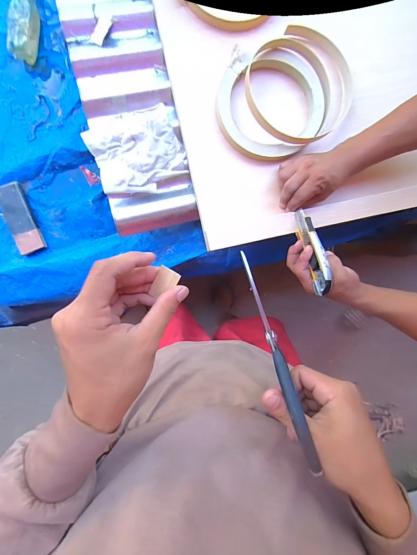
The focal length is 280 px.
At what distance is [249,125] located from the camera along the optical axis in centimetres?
50.7

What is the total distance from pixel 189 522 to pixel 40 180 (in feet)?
2.25

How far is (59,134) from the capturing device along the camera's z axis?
623 mm

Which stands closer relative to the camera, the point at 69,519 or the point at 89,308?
the point at 89,308

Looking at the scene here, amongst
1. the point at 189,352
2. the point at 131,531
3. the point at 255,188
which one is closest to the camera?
the point at 131,531

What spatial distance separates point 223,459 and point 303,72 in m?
0.63

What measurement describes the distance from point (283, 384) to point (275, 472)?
86mm

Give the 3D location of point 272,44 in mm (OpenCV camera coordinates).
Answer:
(117, -426, 513)

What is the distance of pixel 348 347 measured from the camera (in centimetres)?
139.1

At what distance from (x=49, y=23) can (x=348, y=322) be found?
4.936 ft

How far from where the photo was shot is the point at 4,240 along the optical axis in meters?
0.62

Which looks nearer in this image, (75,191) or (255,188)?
(255,188)

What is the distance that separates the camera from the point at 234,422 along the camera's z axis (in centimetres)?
29.9

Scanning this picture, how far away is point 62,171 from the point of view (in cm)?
63.3

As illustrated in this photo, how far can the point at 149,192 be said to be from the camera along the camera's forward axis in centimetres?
53.1

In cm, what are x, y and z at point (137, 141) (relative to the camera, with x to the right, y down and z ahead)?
(-13.2, -25.2, 51.8)

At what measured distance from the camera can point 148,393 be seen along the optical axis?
0.36m

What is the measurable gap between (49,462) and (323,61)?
0.73 metres

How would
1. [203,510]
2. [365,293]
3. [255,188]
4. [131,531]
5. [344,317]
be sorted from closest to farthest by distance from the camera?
[131,531]
[203,510]
[365,293]
[255,188]
[344,317]

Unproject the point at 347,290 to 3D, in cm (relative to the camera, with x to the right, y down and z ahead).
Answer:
(23.6, 2.2, 47.8)

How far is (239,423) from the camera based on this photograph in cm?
29.9

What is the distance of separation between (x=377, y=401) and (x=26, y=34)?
191.0 centimetres

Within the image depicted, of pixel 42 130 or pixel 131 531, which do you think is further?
pixel 42 130
